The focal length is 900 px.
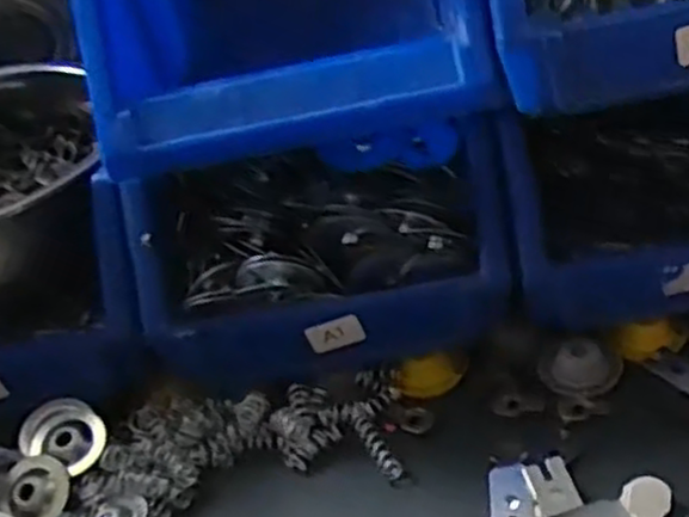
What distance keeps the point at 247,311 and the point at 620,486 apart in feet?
0.718

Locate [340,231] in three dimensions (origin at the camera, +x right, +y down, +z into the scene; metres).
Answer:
(-0.001, -0.015, 0.494)

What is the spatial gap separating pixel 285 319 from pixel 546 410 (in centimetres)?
15.4

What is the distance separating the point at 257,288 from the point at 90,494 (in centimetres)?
13.2

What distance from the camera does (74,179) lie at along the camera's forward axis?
1.659 feet

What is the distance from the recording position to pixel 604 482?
0.442m

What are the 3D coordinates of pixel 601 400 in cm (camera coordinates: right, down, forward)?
(14.4, 8.0, 49.3)

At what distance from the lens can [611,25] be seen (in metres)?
0.396

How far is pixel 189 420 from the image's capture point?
52.0 cm

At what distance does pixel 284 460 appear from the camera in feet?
1.658

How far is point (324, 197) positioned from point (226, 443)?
0.145 meters

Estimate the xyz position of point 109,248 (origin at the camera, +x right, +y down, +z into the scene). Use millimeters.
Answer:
(-126, -6, 511)

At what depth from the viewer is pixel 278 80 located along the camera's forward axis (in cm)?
43.9

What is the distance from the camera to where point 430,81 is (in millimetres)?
446

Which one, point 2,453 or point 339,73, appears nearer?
point 339,73

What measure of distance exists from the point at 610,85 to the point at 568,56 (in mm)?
26

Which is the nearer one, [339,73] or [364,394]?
[339,73]

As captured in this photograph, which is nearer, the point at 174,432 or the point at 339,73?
the point at 339,73

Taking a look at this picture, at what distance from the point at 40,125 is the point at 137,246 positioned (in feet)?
0.577

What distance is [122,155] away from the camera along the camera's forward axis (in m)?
0.474

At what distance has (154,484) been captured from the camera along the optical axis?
0.491 meters
